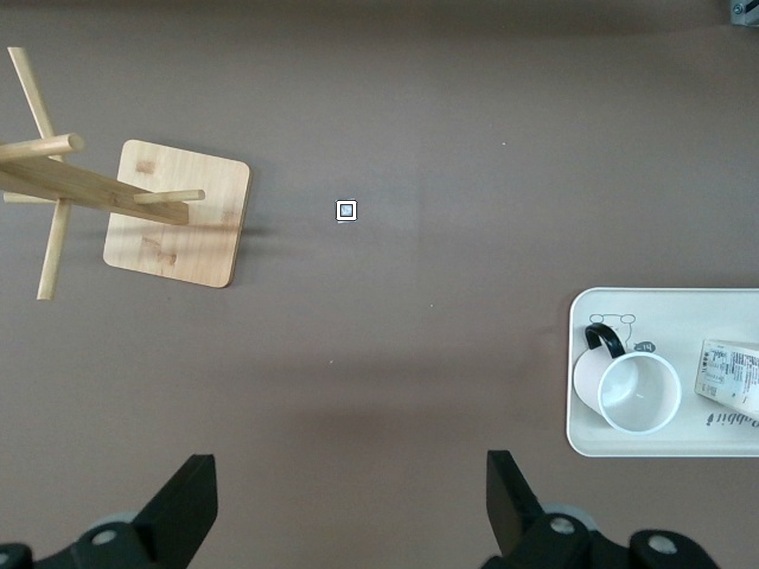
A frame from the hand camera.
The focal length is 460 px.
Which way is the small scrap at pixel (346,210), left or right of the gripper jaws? left
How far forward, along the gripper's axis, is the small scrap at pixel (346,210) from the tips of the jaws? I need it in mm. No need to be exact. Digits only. 429
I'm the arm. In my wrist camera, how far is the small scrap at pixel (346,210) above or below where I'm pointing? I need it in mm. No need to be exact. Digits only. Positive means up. 125
